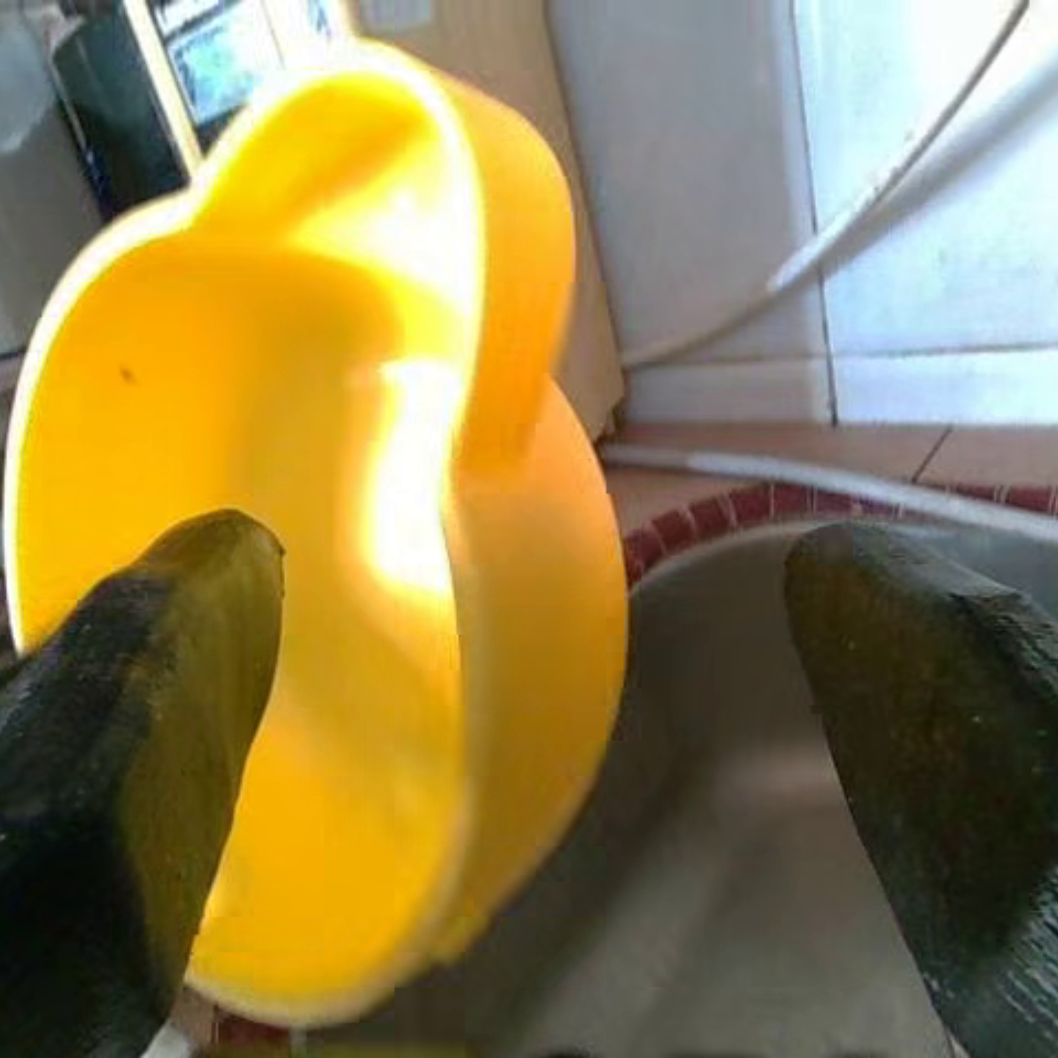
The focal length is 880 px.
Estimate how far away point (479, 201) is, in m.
0.09
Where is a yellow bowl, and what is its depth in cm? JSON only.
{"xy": [305, 342], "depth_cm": 16.3}
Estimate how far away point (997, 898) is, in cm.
6.3
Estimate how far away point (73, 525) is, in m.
0.16
